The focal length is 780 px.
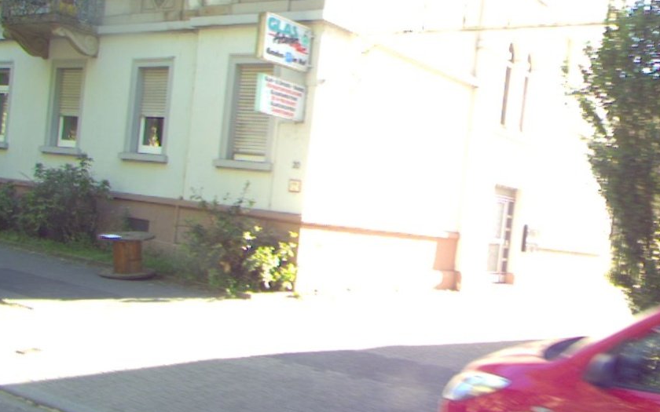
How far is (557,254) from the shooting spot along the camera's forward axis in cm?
2114

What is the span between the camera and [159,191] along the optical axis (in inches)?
640

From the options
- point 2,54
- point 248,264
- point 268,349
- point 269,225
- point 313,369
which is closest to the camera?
point 313,369

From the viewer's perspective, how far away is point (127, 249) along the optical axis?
542 inches

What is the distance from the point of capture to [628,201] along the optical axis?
8.03m

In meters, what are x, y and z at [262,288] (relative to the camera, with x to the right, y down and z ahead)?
(-1.11, 1.36, 13.55)

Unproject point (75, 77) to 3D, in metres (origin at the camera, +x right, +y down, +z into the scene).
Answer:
(-5.52, -2.70, 18.69)

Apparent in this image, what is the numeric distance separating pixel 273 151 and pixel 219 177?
1.44 metres

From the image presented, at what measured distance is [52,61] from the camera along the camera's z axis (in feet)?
62.2

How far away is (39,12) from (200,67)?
19.3 ft

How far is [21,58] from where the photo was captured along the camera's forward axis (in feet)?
65.0

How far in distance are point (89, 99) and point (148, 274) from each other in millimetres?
5509

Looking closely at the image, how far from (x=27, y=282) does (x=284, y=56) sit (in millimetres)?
5134

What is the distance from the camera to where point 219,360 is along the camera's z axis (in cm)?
795

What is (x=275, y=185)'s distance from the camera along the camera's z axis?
1391 centimetres

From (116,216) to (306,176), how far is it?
5332mm

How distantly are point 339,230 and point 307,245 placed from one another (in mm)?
834

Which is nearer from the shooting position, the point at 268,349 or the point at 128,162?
the point at 268,349

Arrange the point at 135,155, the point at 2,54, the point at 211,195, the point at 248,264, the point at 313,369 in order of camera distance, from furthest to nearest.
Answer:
the point at 2,54, the point at 135,155, the point at 211,195, the point at 248,264, the point at 313,369

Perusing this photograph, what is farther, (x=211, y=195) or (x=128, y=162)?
(x=128, y=162)

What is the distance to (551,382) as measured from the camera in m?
3.74

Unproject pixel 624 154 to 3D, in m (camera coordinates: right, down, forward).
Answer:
(3.14, -0.54, 7.96)
